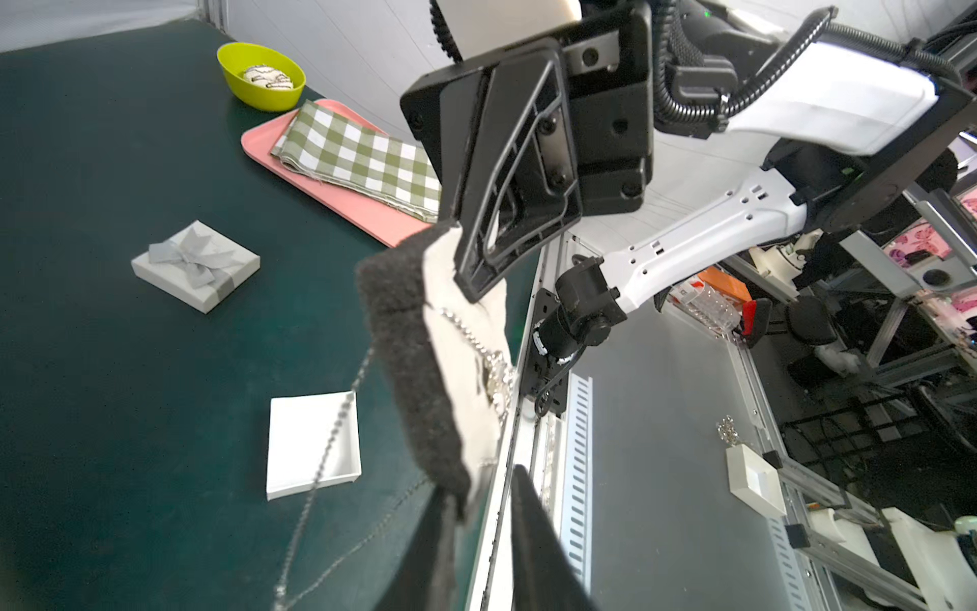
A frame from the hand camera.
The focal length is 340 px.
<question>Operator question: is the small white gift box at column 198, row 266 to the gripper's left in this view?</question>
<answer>Yes.</answer>
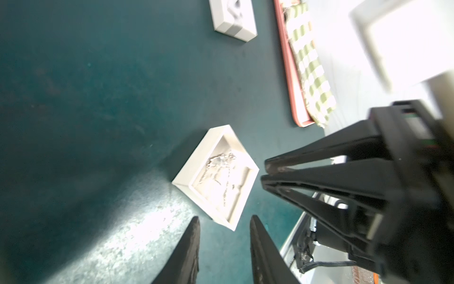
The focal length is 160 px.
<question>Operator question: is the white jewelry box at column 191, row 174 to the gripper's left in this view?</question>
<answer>Yes.</answer>
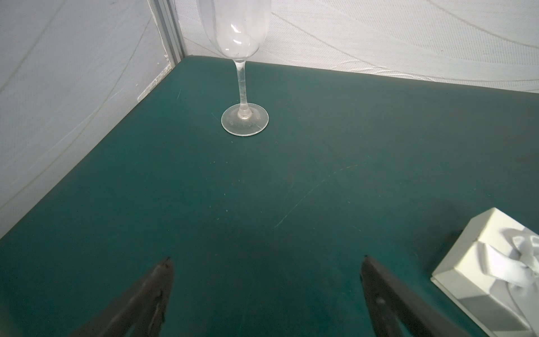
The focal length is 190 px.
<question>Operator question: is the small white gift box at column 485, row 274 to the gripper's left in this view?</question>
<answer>No.</answer>
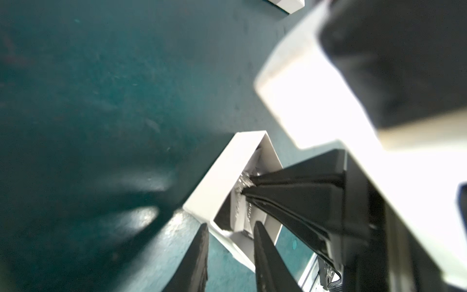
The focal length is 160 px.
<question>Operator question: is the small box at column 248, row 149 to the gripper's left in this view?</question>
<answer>No.</answer>
